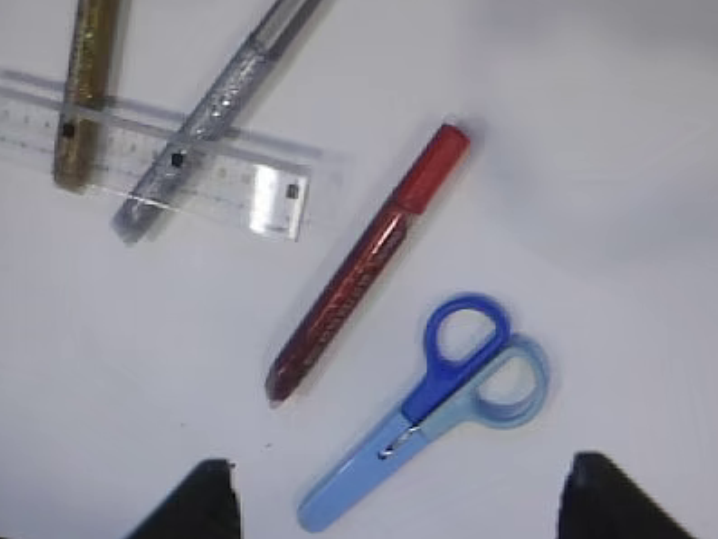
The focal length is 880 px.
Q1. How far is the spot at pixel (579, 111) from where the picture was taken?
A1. 31.0 cm

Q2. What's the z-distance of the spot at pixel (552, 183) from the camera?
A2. 31.7 cm

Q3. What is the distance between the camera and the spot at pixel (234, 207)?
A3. 36.0 cm

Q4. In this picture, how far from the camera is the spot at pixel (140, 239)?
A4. 37.9 cm

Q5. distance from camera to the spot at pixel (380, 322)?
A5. 34.8 cm

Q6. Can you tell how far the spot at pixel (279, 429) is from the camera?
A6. 37.0 cm

